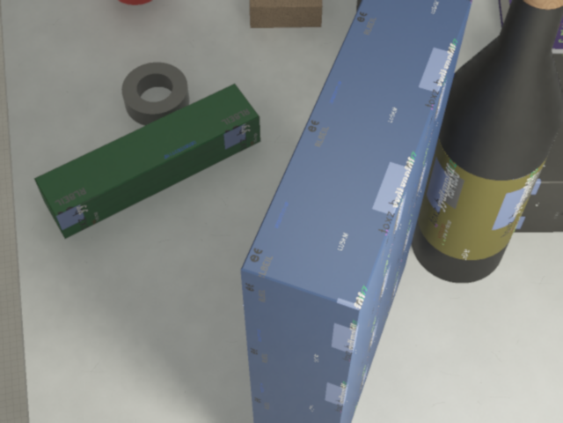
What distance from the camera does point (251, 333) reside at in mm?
443

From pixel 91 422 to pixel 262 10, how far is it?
40.2 centimetres

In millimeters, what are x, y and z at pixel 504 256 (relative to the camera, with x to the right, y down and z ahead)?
(181, 37, 728)

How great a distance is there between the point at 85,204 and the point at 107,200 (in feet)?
0.065

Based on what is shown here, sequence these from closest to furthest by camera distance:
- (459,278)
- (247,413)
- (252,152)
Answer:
(247,413), (459,278), (252,152)

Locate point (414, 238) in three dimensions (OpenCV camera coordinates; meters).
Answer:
(0.106, 0.021, 0.718)

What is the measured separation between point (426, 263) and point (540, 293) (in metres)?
0.093

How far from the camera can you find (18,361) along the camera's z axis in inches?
58.94

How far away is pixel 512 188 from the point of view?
0.597 m

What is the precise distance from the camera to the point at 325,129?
425mm

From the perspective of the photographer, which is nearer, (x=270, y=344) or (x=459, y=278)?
(x=270, y=344)

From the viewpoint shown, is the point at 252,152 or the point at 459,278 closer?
the point at 459,278

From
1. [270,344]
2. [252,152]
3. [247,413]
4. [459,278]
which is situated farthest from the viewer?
[252,152]

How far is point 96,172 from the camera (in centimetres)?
72.6

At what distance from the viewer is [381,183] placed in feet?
1.342

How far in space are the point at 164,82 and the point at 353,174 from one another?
435mm

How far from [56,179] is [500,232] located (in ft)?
1.145

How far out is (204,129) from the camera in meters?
0.748

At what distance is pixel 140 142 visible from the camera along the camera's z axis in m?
0.741

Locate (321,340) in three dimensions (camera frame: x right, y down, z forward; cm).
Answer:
(1.9, 6.0, 41.9)

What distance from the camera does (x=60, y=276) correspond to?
2.361 feet

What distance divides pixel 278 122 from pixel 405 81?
365 millimetres
